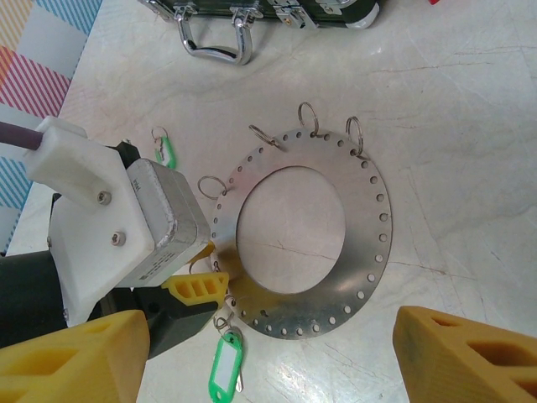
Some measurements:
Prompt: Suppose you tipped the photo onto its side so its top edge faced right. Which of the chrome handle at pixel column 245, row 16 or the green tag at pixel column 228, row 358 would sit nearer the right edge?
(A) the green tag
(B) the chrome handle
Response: B

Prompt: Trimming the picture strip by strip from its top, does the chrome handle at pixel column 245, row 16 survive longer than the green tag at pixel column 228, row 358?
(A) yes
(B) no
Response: B

